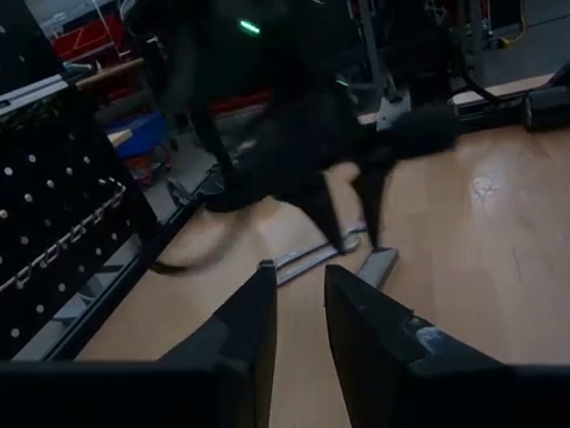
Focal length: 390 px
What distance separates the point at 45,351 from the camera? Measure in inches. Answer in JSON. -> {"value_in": 14.6}
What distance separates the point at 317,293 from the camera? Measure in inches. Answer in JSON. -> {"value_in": 14.3}
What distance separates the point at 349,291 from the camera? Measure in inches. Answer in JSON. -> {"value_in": 3.4}
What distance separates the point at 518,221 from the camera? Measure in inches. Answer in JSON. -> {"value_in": 14.4}
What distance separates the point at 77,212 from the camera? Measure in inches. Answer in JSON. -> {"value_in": 17.2}
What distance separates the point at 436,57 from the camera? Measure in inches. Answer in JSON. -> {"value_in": 20.4}
